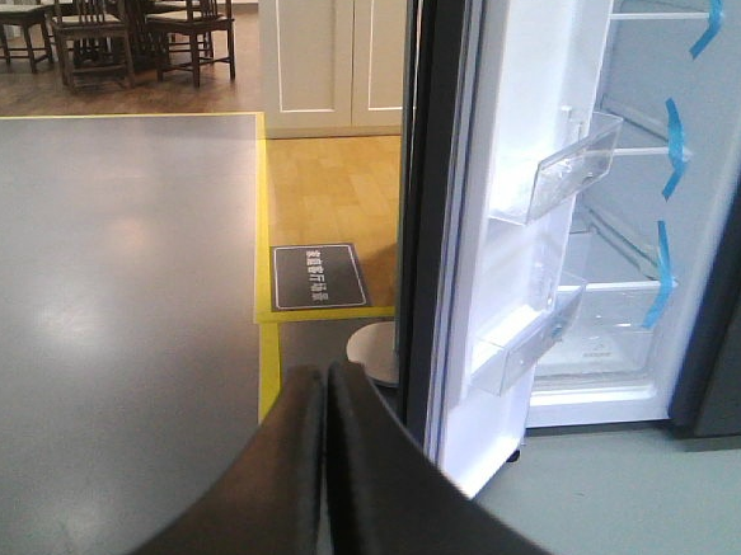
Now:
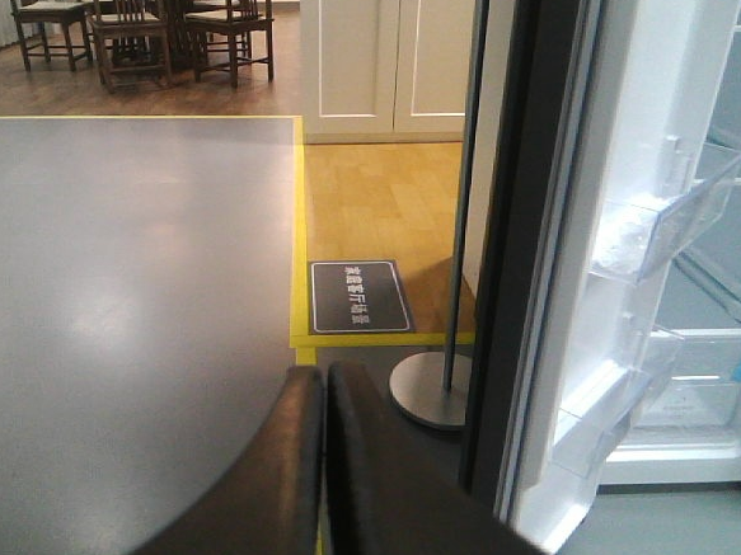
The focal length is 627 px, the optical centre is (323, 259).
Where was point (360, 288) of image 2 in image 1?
[320, 269]
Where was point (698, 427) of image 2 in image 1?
[616, 373]
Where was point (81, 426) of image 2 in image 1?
[59, 399]
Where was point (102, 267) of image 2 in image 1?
[72, 257]
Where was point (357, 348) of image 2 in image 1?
[317, 322]
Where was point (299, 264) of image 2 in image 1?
[262, 250]
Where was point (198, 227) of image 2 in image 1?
[165, 219]
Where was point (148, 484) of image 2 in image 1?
[124, 446]
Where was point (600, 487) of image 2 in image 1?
[530, 428]
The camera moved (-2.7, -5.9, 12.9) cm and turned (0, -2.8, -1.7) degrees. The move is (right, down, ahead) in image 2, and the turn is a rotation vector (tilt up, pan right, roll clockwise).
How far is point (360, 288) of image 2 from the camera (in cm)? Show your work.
In image 1: (320, 269)
Lens distortion: small
Corrected for the turn = (320, 269) rotated by (0, 2.8, 1.7) degrees = (350, 269)
Parallax in y = 269 - 288 = -19 px
Pixels from centre = 269 - 259 = 10 px
Depth = (focal length × move down - pixels from centre × move ahead) / parallax = (627 × (-5.9) - 10 × 12.9) / (-19) = (-3699.3 - 129) / (-19) = -3828.3 / (-19) = 201.5 cm
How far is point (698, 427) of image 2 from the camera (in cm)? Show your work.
In image 1: (616, 373)
Lens distortion: small
Corrected for the turn = (616, 373) rotated by (0, 2.8, 1.7) degrees = (651, 385)
Parallax in x = 651 - 698 = -47 px
Pixels from centre = 651 - 323 = 328 px
Depth = (focal length × move right - pixels from centre × move ahead) / parallax = (627 × (-2.7) - 328 × 12.9) / (-47) = (-1692.9 - 4231.2) / (-47) = -5924.1 / (-47) = 126.0 cm
